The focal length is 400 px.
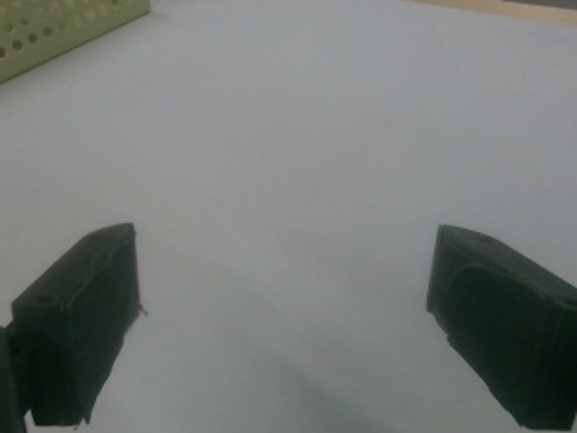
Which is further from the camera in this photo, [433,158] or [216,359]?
[433,158]

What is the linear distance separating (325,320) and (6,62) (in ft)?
1.109

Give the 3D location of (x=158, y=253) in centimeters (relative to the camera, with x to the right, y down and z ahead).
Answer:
(-6.3, 1.8, 19.0)

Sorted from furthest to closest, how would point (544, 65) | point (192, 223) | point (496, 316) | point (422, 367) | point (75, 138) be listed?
point (544, 65)
point (75, 138)
point (192, 223)
point (422, 367)
point (496, 316)

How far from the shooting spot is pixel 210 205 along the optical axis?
21.2 centimetres

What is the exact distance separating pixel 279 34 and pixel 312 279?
0.862 ft

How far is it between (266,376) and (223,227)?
0.079m

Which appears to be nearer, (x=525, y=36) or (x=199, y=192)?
(x=199, y=192)

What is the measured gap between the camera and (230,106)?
27.9 cm

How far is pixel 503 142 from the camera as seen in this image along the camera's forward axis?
9.61 inches

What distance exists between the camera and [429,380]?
0.149m

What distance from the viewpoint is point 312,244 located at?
0.634 ft

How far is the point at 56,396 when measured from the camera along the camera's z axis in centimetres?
6.4

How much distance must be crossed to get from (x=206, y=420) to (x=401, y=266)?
0.338 ft

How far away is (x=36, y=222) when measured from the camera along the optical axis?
0.676 feet

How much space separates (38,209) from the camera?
0.213m

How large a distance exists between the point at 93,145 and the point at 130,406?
176 mm

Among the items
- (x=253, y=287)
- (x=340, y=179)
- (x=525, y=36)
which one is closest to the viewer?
(x=253, y=287)

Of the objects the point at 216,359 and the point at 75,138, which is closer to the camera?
the point at 216,359

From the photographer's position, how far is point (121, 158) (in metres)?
0.242

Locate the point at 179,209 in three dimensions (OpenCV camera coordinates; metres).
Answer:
(-0.059, -0.004, 0.211)

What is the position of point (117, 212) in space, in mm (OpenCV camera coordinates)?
(-92, -2, 210)

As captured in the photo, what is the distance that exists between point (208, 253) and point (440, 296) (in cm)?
11.9
